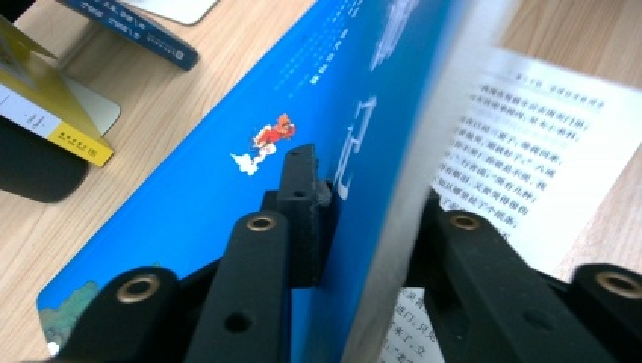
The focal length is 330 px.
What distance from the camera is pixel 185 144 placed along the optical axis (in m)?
0.208

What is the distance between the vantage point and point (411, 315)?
5.54 inches

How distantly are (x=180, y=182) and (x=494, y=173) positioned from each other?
0.564 feet

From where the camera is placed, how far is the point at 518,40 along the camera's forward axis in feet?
0.600

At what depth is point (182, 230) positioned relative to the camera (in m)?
0.184

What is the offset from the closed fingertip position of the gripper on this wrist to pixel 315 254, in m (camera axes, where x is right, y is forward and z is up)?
(-0.011, -0.025, -0.017)

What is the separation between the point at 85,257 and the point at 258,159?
11.8 cm

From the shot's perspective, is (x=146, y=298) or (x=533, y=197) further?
(x=533, y=197)

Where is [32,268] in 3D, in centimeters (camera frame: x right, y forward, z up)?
(-18.3, 20.7, -5.5)

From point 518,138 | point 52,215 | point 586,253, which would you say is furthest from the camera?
point 52,215

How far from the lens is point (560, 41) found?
0.175 metres

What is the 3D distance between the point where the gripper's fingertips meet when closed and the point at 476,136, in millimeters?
91

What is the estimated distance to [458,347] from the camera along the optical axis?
0.068m

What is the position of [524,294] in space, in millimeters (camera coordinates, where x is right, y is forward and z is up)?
(34, 55, -19)

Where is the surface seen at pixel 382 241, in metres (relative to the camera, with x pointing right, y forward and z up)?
(0.014, 0.075, -0.014)

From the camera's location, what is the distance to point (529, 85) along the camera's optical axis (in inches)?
6.69

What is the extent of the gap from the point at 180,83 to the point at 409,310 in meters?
0.217

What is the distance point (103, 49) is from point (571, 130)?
35.3 centimetres

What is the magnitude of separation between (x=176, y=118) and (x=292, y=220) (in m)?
0.182

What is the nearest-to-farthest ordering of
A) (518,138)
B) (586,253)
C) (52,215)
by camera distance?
(586,253) → (518,138) → (52,215)

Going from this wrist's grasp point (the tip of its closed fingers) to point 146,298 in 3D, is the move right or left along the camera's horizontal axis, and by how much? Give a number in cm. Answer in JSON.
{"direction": "left", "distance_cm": 4.0}

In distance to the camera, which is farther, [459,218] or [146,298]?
[459,218]

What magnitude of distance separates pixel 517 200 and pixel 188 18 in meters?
0.274

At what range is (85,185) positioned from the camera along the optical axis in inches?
8.86

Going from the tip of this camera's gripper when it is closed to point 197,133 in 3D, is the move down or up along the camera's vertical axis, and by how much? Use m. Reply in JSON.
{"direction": "up", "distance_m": 0.032}

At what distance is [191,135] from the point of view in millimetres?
209

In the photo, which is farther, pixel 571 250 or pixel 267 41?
pixel 267 41
